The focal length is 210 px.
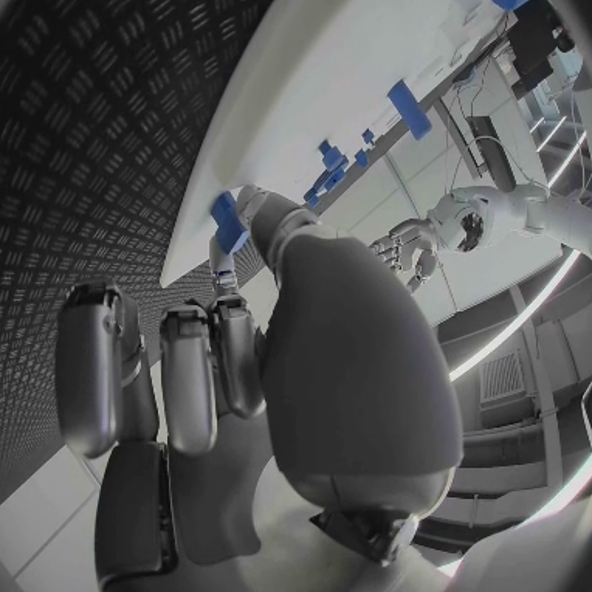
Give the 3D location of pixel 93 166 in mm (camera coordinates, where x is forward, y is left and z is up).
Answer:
(42, 63, 33)

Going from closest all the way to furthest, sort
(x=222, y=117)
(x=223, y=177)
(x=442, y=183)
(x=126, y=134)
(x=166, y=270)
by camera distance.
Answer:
(x=126, y=134), (x=222, y=117), (x=223, y=177), (x=166, y=270), (x=442, y=183)

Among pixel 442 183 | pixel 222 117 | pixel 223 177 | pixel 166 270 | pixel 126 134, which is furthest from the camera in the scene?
pixel 442 183

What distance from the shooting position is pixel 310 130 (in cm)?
10.3

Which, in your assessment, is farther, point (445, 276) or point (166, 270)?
point (445, 276)

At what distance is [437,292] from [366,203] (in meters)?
0.82

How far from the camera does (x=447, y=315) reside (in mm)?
1523

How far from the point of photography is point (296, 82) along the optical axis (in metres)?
0.06

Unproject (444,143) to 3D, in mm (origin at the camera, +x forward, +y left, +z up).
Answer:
(1171, -1103, 864)

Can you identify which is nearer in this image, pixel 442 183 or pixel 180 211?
pixel 180 211

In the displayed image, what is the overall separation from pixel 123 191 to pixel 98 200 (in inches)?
0.43

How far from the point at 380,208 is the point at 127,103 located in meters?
1.74

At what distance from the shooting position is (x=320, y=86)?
67mm

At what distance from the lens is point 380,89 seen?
0.358 feet

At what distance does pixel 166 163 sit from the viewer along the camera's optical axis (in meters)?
0.07

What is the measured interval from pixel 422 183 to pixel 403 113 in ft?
5.31

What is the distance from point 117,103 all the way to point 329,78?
75mm

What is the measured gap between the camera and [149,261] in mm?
117

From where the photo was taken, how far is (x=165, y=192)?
83 millimetres

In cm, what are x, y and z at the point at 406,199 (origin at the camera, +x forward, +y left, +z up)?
(144.7, -86.7, 58.5)

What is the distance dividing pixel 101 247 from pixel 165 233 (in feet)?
0.14

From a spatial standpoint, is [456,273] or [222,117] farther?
[456,273]

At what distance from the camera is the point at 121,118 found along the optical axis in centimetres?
3.9
